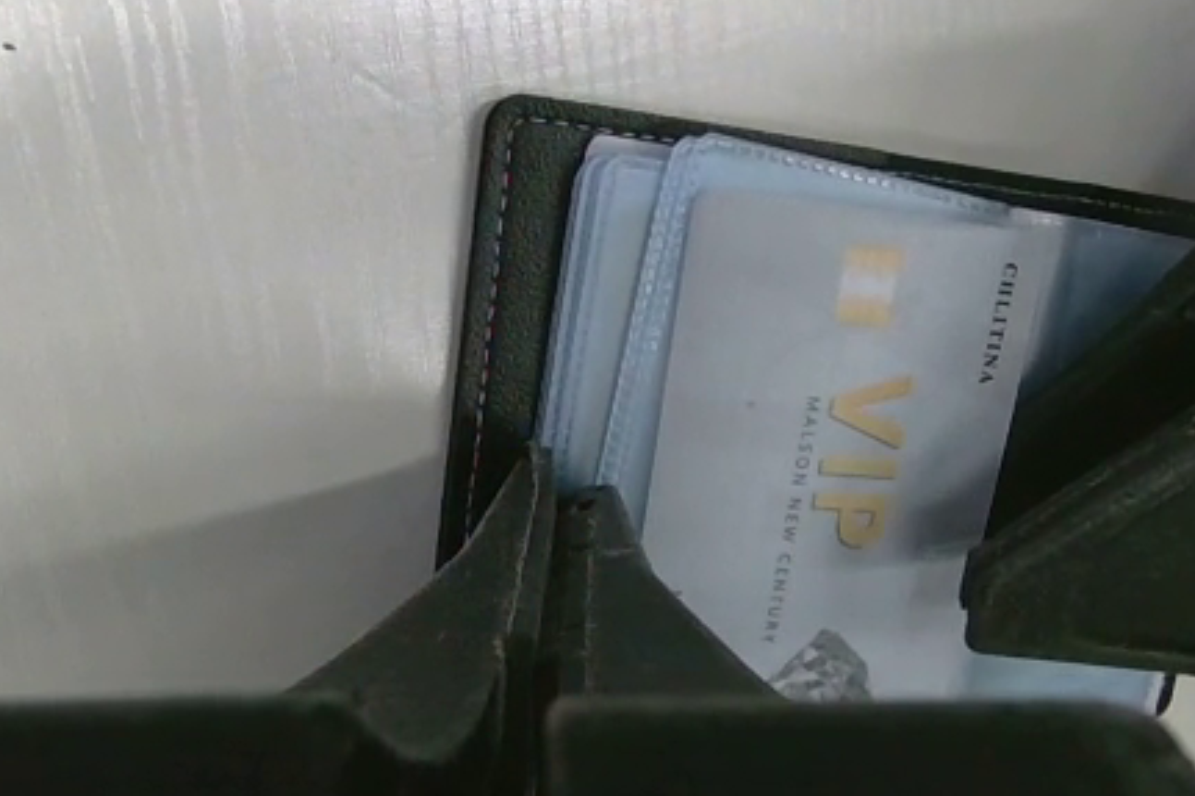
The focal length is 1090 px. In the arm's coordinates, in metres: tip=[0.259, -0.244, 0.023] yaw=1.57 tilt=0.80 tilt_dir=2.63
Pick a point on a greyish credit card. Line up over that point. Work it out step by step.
Greyish credit card: pixel (849, 339)
Going straight down, the gripper lands at: (548, 489)
Offset right in the picture ≈ 0.038 m
Offset up in the picture ≈ 0.022 m
Picture right, in the arm's axes = (cos(yaw), sin(yaw)) = (cos(1.57), sin(1.57)) = (0.001, 1.000)
Picture up, in the arm's axes = (-sin(yaw), cos(yaw)) = (-1.000, 0.001)
Move = offset right × picture right + offset up × picture up = 0.038 × (0.001, 1.000) + 0.022 × (-1.000, 0.001) = (-0.022, 0.038) m
Target = tip + move = (0.259, -0.244) + (-0.022, 0.038) = (0.237, -0.206) m
Distance to move = √((-0.022)² + 0.038²) = 0.044 m
Lined up already (within 0.02 m)? 0.044 ≥ 0.02, so no
